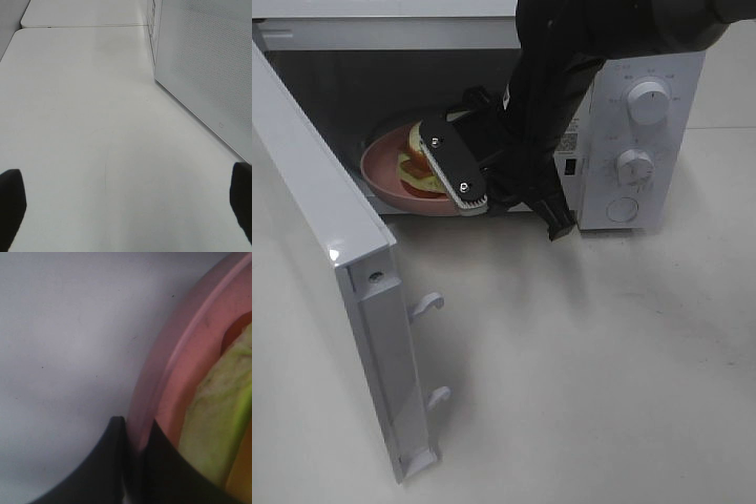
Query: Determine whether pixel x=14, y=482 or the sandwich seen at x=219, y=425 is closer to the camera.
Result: The sandwich seen at x=219, y=425.
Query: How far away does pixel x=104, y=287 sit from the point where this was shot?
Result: 19.0 cm.
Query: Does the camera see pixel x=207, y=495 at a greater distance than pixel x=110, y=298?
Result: No.
